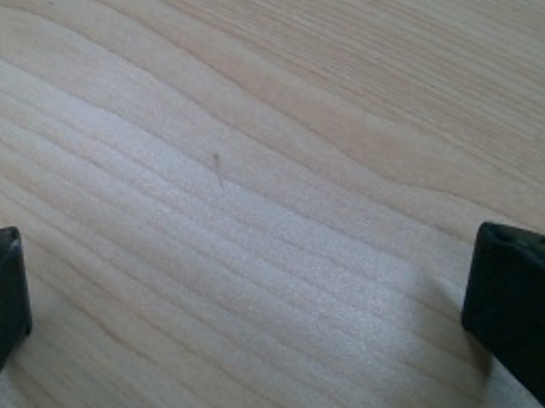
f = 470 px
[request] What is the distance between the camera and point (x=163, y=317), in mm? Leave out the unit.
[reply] 97
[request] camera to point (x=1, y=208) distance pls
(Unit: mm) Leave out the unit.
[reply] 102
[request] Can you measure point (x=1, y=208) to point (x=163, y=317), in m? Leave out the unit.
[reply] 0.047
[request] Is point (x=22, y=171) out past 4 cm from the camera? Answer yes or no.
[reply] yes
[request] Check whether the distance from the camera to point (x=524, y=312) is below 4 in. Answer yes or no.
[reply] yes
